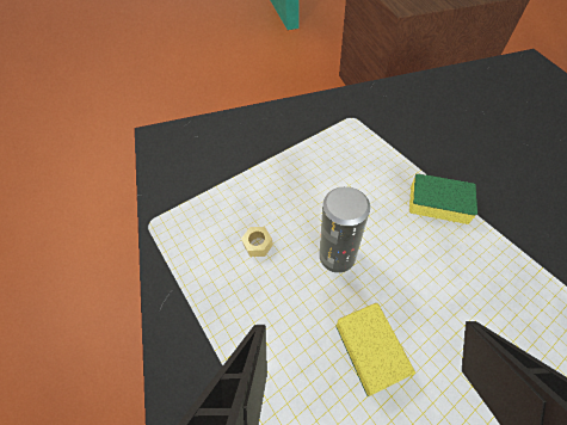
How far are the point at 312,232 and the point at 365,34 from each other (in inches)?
48.97

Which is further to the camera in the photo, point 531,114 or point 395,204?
point 531,114

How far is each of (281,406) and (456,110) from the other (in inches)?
24.26

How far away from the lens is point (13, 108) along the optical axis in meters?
1.760

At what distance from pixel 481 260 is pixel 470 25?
3.980 feet

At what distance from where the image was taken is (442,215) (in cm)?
46.7

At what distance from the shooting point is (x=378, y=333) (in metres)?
0.362

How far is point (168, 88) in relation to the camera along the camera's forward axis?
5.887 feet

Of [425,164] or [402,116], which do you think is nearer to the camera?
[425,164]

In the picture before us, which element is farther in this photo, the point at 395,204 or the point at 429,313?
the point at 395,204

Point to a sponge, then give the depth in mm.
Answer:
[374,349], 353 mm

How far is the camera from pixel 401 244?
0.459m

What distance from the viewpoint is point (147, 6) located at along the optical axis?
236.7 cm

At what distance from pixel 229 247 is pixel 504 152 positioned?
51.7 cm

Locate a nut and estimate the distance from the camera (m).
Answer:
(253, 235), 0.472 m

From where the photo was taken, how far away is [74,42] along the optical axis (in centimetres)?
211.7

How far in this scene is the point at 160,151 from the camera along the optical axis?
0.600 m

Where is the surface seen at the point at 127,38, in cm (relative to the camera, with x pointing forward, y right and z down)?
(211.8, -98.0, -110.1)

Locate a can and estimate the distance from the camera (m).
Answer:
[343,227], 0.337 m

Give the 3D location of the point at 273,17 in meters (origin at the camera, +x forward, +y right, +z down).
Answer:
(2.212, -0.054, -1.346)
